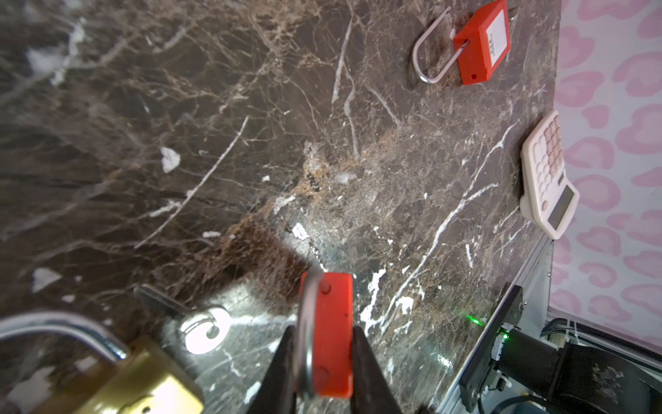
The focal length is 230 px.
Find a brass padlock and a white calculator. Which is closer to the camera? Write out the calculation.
Brass padlock: at (143, 384), depth ~ 8.3 cm
White calculator: at (550, 199), depth ~ 33.7 cm
Depths: 8.3 < 33.7
Answer: brass padlock
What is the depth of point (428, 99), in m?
0.179
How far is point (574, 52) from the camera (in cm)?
37.9
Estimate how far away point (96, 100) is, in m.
0.076
